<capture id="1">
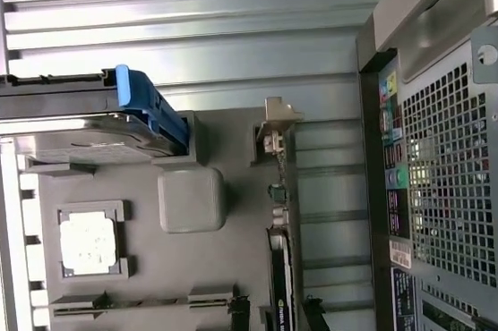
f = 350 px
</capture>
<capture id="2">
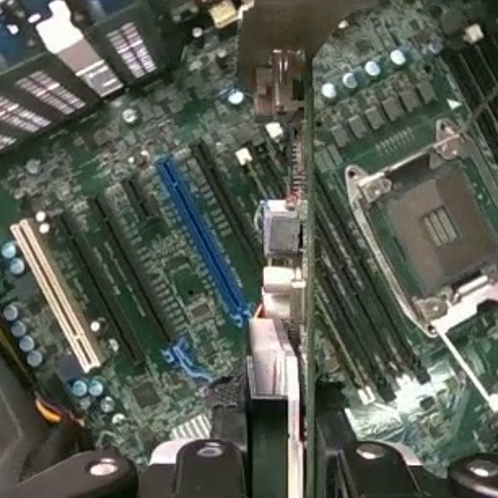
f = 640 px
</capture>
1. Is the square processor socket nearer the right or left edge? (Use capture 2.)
right
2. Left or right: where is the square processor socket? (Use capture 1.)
left
